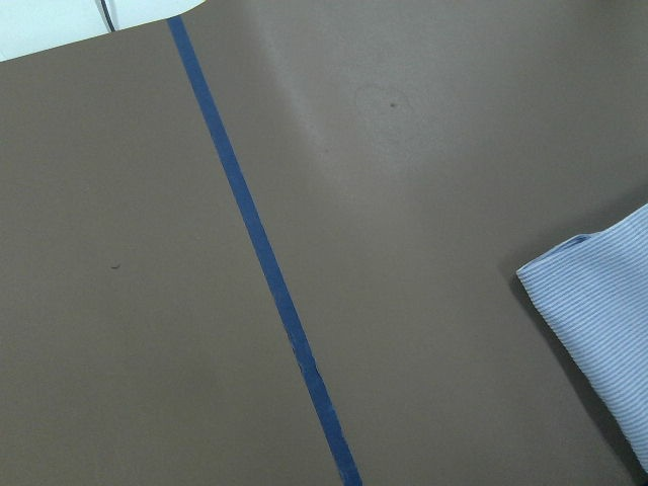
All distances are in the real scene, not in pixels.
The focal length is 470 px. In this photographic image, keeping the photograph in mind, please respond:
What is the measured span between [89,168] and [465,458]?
0.289 meters

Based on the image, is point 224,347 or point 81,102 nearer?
point 224,347

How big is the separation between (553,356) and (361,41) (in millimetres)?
251

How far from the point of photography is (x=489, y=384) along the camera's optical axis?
285 mm

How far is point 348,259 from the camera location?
29.8 centimetres

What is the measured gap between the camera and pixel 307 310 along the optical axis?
288mm

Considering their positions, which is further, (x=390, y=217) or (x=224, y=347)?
(x=390, y=217)

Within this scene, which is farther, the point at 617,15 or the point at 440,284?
the point at 617,15

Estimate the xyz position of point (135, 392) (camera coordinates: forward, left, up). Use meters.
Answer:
(0.267, 0.108, -0.083)

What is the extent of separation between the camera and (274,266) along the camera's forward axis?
0.961ft

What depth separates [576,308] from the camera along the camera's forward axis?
302 millimetres

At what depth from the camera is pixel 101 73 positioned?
1.039 ft

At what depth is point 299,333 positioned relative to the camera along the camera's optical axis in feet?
0.930

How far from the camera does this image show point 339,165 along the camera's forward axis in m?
0.315

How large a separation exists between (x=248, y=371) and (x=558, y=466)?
0.191 metres

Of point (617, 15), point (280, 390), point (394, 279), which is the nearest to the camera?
point (280, 390)

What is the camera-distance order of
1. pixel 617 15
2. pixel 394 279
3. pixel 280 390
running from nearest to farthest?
pixel 280 390 < pixel 394 279 < pixel 617 15

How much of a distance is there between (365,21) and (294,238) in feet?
0.572

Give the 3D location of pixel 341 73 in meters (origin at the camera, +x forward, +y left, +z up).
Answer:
(0.333, -0.012, 0.122)

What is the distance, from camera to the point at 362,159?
0.317m

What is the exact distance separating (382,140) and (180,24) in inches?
6.46

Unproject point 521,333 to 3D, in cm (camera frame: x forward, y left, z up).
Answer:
(29.6, -12.4, -5.5)

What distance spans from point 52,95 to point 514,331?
1.102ft
